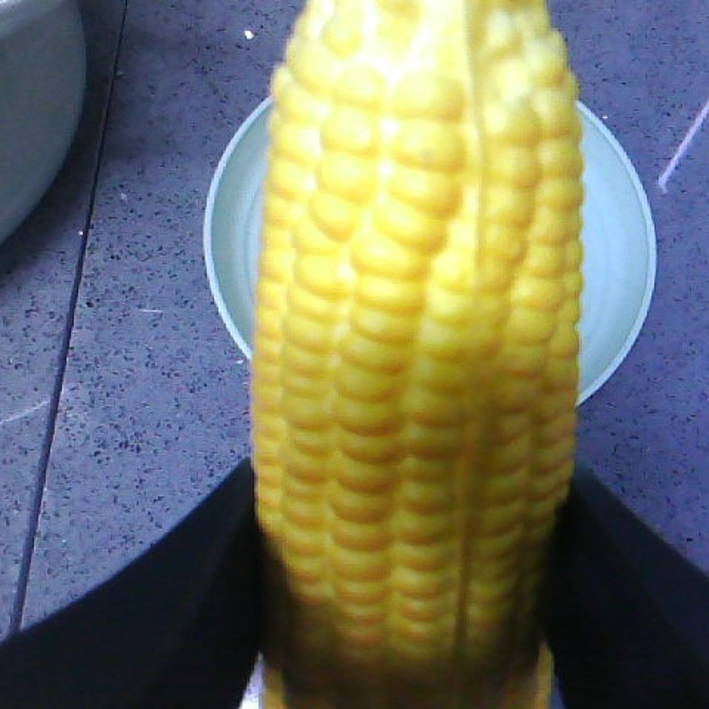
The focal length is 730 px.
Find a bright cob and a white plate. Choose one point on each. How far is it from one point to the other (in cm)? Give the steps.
Bright cob: at (420, 284), depth ≈ 8.2 cm
White plate: at (616, 214), depth ≈ 34.1 cm
Difference in the image plane ≈ 10.4 cm
Depth difference = 34.1 − 8.2 = 25.9 cm
Distance = √(difference in the image plane² + depth difference²) = √(10.4² + 25.9²) = 27.9 cm
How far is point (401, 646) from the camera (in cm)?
9.5
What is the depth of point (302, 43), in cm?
8.4
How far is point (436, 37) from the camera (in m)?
0.079
